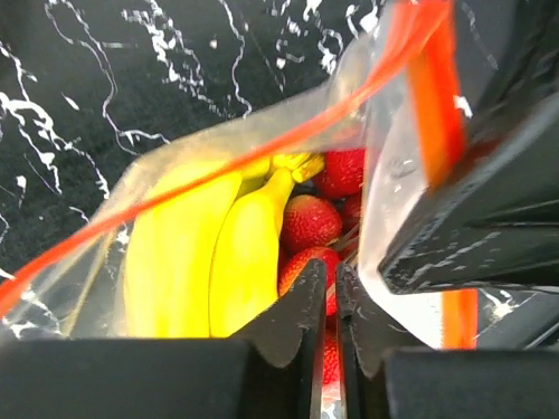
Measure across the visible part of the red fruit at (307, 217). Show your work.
True size: about 3.0 cm
Opposite edges: (302, 196), (315, 245)
Apparent size = sqrt((315 - 302)^2 + (245 - 196)^2) = 51 px
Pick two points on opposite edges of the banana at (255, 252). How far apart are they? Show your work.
True size: about 3.1 cm
Opposite edges: (215, 247), (277, 256)
Apparent size = sqrt((277 - 215)^2 + (256 - 247)^2) = 63 px
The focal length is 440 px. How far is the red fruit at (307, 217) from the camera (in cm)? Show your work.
Distance from the camera = focal length * true size / apparent size = 440 * 3.0 / 51 = 25.9 cm
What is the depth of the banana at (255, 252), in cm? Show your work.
Distance from the camera = focal length * true size / apparent size = 440 * 3.1 / 63 = 21.7 cm
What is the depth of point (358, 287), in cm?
11.8
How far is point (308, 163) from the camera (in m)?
0.259
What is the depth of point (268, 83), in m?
0.318
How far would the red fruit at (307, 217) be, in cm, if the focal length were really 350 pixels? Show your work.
Distance from the camera = focal length * true size / apparent size = 350 * 3.0 / 51 = 20.6 cm
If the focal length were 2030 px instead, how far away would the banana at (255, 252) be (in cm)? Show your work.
Distance from the camera = focal length * true size / apparent size = 2030 * 3.1 / 63 = 99.9 cm
